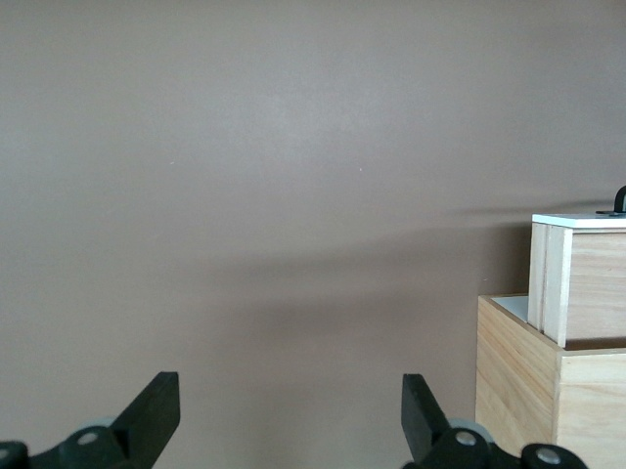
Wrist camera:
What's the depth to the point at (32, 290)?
57 cm

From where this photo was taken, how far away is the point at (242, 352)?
59 cm

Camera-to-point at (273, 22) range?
52 cm

